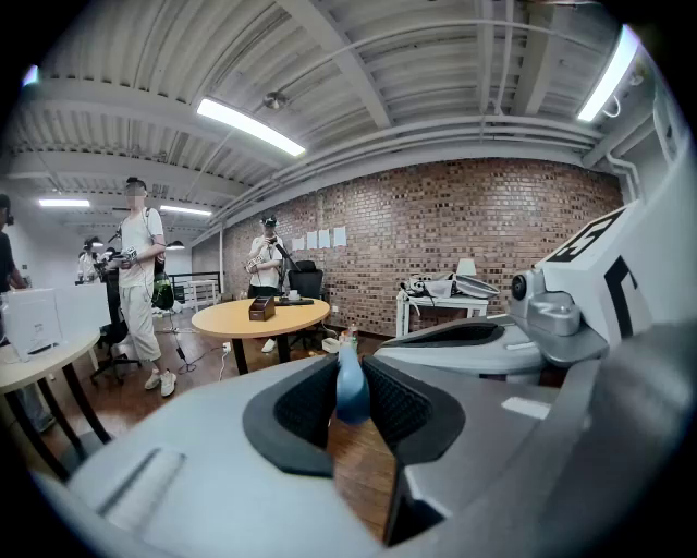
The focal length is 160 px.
Question: depth of the spot at (376, 253)
Measure in metres. Digits only.
Answer: 2.24

Question: Range to the spot at (315, 146) (metres)? Digits only.
Answer: 2.23

Question: Are the camera and the spot at (222, 190) separated by more than 1.8 metres?
Answer: Yes.

Question: How far away does the spot at (380, 253) sit from the point where this was shot (metres)? Digits only.
Answer: 2.22

Question: Looking at this photo, what's the depth of the spot at (395, 152) (metres)? Digits only.
Answer: 1.99

Question: The spot at (376, 253) is how far from the spot at (359, 227) (metres)? Digits only.
Answer: 0.46

Question: Compute the depth of the spot at (359, 227) in camera coordinates. Measure in metres. Digits only.
Answer: 2.33

